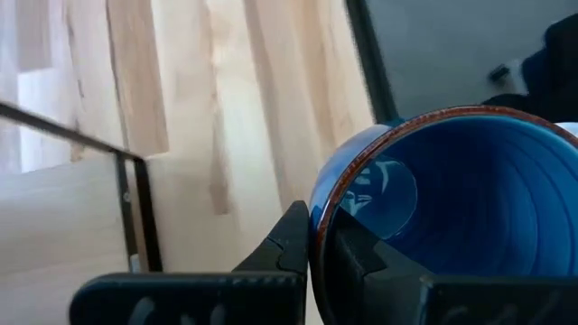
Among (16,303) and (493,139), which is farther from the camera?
(16,303)

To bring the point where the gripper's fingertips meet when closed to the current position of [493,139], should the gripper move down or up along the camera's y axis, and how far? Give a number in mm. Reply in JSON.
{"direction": "up", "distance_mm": 28}

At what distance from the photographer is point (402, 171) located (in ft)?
0.478

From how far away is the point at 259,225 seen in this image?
24.0 cm

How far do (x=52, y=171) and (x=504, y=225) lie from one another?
27.2 cm

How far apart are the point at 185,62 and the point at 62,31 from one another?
126 mm

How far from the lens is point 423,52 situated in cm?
101.8

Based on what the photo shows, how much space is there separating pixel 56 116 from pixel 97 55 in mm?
67

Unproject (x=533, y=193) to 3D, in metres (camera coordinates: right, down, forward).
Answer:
(0.085, 0.010, 0.101)

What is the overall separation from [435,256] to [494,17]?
125.3cm

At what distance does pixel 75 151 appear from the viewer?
25.6 centimetres

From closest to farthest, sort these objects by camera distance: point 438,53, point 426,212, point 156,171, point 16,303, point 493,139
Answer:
point 493,139 → point 426,212 → point 16,303 → point 156,171 → point 438,53

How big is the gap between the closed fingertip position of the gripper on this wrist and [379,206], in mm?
50

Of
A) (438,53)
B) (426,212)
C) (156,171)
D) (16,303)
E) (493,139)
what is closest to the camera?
(493,139)

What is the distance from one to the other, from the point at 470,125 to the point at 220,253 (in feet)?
0.654

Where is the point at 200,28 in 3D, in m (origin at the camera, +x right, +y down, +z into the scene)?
(-0.086, -0.129, 0.274)

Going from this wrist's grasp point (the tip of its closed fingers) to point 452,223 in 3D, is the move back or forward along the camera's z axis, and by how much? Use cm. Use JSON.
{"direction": "forward", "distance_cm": 2.2}

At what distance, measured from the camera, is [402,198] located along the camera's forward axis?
0.147m

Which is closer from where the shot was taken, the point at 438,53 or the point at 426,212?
the point at 426,212

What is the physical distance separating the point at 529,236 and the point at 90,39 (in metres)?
0.356

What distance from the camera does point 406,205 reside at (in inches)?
5.80

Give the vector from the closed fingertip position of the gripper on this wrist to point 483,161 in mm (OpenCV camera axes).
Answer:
(64, -21, 3)

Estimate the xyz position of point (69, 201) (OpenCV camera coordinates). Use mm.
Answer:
(-155, 26, 203)

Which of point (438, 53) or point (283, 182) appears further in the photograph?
point (438, 53)

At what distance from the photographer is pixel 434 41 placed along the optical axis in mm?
1025

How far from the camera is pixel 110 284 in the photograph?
0.034 meters

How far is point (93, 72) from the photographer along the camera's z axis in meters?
0.269
